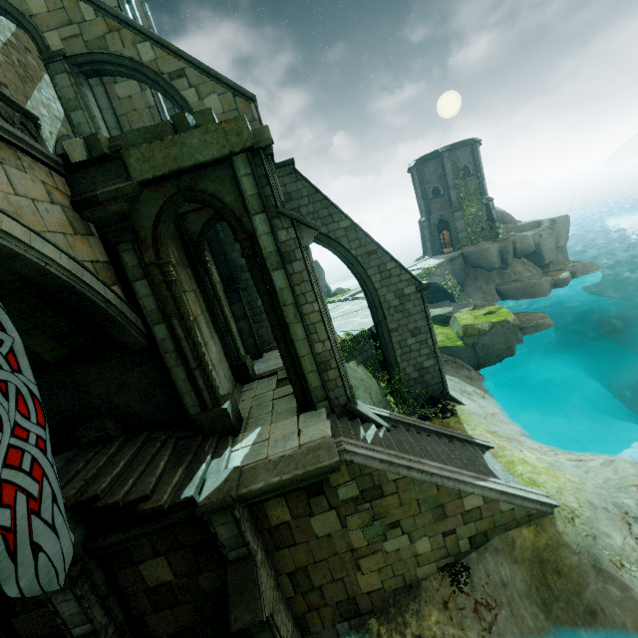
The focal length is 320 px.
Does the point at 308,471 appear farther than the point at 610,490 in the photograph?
No

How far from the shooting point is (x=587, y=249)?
221 feet

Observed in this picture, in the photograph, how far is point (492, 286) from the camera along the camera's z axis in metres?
29.8

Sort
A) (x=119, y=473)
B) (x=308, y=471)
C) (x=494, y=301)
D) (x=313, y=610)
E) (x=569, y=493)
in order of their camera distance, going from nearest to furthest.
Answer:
(x=308, y=471), (x=119, y=473), (x=313, y=610), (x=569, y=493), (x=494, y=301)

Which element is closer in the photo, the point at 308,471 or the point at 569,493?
the point at 308,471

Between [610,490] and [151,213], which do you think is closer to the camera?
[151,213]

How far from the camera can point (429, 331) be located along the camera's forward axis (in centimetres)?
1335

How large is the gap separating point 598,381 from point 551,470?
14.3 m

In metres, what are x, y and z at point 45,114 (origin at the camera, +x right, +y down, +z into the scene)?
(-13.03, -9.76, 15.20)

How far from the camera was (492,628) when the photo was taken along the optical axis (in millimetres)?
7215

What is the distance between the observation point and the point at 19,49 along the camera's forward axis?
1484 cm

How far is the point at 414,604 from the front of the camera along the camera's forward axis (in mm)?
7859

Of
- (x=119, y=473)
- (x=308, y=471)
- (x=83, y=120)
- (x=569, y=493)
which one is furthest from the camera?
(x=83, y=120)

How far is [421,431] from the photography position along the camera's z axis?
401 inches

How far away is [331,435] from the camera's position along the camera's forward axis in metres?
7.85

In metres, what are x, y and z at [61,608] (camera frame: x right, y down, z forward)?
(-5.10, 5.73, 6.32)

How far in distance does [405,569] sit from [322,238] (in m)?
10.5

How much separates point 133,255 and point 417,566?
10480 mm

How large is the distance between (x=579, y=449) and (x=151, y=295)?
1506 cm

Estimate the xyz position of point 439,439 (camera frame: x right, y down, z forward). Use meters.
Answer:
(3.85, 3.85, 10.23)

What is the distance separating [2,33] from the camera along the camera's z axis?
46.0 ft

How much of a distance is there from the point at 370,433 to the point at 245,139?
8255mm

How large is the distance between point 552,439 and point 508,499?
21.4ft
